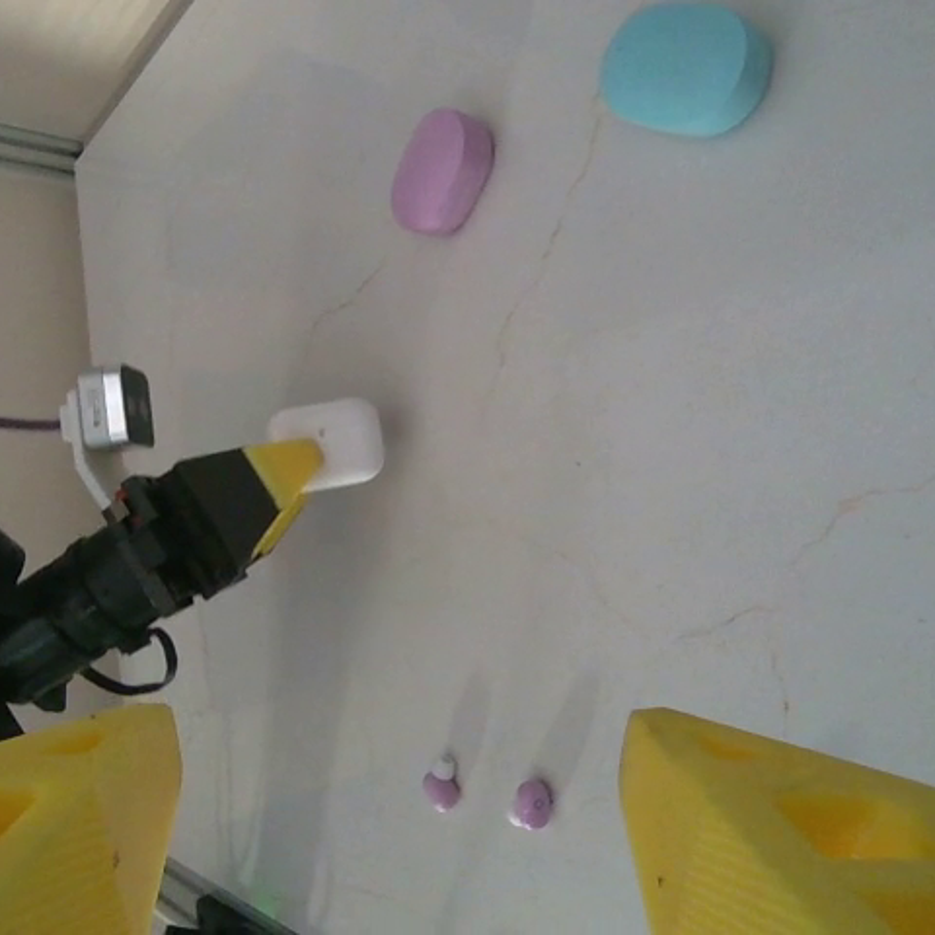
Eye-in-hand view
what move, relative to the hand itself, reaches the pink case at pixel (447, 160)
Right 22 mm, up 42 mm and forward 313 mm.
